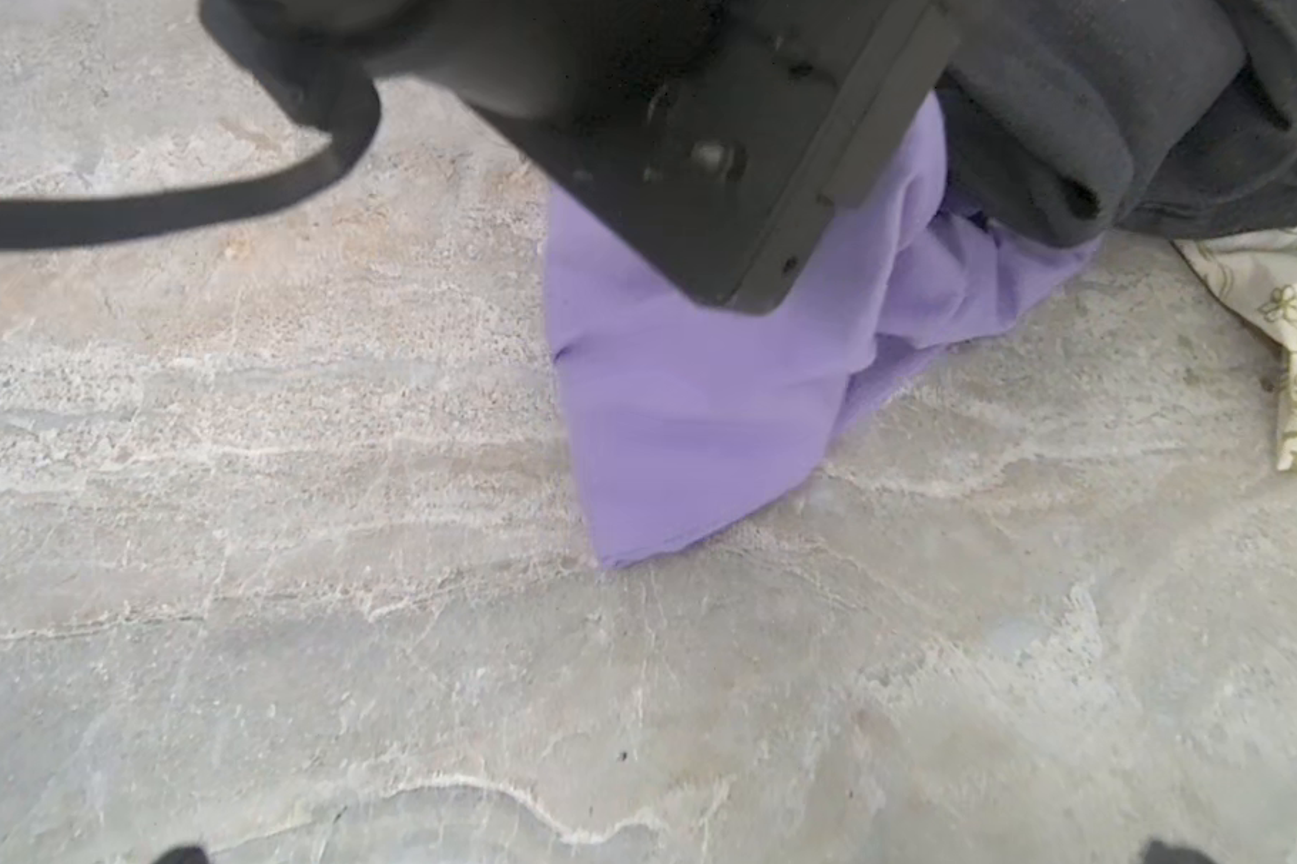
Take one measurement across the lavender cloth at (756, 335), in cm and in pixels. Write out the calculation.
Physical size ≈ 16.5 cm
Edge pixels: (559, 386), (1094, 250)
Apparent size = √((1094 - 559)² + (386 - 250)²) = 552 px
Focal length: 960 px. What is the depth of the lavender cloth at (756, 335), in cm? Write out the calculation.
Depth = focal length × physical size / apparent size = 960 × 16.5 / 552 = 28.7 cm
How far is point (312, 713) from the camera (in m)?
0.26
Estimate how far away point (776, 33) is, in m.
0.12
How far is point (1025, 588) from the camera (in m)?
0.28
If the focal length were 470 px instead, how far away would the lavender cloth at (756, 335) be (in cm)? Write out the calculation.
Depth = focal length × physical size / apparent size = 470 × 16.5 / 552 = 14.0 cm
